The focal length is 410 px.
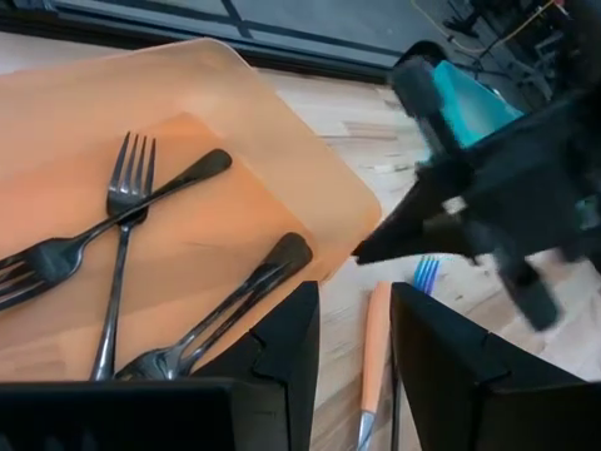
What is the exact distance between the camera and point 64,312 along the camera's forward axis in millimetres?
218

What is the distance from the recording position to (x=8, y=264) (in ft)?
0.707

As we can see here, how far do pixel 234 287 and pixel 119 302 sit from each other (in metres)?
0.074

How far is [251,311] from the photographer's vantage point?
276 millimetres

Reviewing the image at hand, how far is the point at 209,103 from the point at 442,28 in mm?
4402

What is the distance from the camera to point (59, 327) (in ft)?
0.700

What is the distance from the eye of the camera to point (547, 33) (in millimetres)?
4387

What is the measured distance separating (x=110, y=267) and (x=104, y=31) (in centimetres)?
20.6

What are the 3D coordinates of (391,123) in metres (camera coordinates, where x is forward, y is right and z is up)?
(0.531, 0.120, 0.134)

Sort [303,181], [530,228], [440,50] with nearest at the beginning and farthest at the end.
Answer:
[530,228], [303,181], [440,50]

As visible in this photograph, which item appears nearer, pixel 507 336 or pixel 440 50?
pixel 507 336

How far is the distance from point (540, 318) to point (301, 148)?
8.01 inches

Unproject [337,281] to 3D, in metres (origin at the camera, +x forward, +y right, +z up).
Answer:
(0.333, 0.031, -0.046)

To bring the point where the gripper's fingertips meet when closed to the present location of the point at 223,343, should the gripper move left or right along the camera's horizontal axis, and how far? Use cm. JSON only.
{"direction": "left", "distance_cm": 6.3}

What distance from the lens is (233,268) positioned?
11.31 inches

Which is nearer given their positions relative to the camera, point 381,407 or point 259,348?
point 259,348

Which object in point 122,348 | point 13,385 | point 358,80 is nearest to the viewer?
point 13,385

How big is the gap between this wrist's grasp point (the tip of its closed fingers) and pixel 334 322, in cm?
20.8

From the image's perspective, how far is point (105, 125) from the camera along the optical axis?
29.5 centimetres

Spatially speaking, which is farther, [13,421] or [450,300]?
[450,300]

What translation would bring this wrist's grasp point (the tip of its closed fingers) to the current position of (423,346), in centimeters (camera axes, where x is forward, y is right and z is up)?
(-2.9, 1.0, -0.4)

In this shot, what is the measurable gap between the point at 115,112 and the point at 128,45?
84mm

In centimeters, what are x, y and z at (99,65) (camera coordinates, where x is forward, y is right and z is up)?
(29.3, -14.2, 11.3)

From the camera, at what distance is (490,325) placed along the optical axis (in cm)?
41.1

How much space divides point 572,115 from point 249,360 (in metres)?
0.225

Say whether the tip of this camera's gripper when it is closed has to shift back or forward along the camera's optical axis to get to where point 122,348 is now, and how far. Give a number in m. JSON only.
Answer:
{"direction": "forward", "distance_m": 0.114}

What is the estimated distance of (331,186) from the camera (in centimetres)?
32.6
